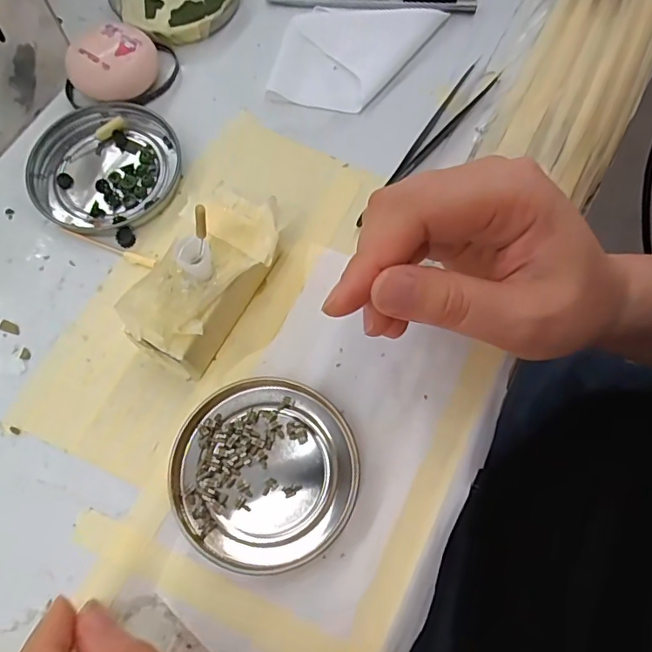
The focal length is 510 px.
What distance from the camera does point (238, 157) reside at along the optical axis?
0.282m

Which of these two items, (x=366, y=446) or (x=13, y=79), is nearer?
(x=366, y=446)

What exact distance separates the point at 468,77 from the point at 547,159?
69 mm

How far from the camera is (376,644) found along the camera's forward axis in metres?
0.201

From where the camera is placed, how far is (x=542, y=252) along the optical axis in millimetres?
177

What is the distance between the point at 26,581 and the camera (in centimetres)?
21.2

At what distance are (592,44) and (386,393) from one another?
0.783 ft

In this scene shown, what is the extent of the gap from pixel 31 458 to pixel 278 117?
0.215 m

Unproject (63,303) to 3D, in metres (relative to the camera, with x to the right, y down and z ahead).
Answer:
(-0.131, -0.011, 0.254)

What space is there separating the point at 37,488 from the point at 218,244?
0.135m

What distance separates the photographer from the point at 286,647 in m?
0.198

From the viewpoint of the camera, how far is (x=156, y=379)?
24.0 cm

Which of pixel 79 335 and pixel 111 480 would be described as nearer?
pixel 111 480

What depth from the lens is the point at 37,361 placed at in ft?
0.801

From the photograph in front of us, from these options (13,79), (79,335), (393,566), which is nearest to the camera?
(393,566)

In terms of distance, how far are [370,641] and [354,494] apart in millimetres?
56

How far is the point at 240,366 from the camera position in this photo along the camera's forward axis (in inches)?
9.38

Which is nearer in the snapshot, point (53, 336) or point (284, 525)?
point (284, 525)

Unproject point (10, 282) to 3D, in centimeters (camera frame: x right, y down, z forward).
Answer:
(-16.0, -2.2, 25.8)

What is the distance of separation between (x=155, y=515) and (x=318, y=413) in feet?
0.273

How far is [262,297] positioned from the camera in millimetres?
251

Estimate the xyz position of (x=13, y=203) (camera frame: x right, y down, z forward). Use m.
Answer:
(-0.167, -0.065, 0.273)

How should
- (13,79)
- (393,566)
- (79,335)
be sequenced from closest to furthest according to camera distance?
(393,566) < (79,335) < (13,79)
